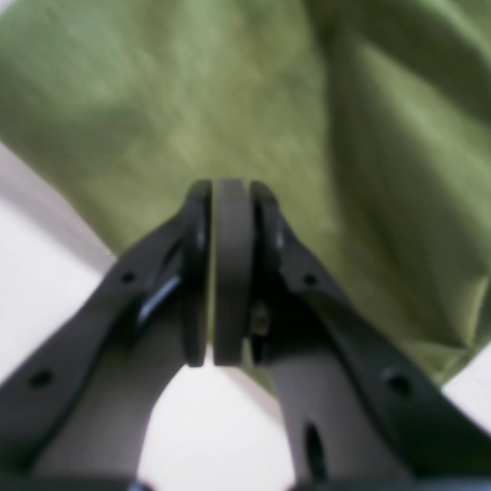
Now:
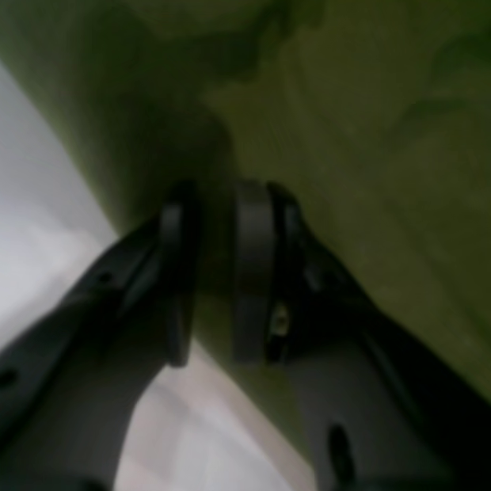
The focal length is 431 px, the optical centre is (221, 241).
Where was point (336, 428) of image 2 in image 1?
on the gripper
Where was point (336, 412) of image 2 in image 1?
on the gripper
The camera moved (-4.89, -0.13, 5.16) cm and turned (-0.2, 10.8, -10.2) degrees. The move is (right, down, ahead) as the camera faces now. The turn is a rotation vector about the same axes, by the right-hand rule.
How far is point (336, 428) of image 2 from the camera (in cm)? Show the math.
Same point in image 1: it moves with the camera, so can't triangulate
Depth ~ 7.7 cm
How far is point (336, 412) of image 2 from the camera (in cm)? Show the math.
Same point in image 1: it moves with the camera, so can't triangulate
Depth ~ 7.7 cm
